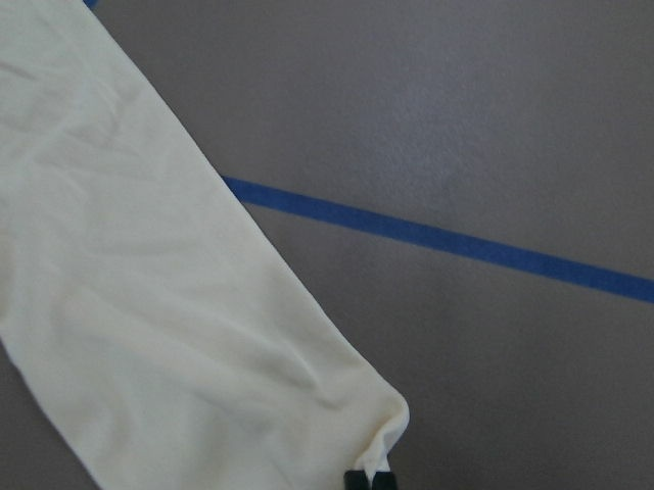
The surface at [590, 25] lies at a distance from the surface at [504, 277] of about 15 cm.
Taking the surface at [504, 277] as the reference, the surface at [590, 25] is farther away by 4 cm.
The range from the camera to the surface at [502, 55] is 24 cm.
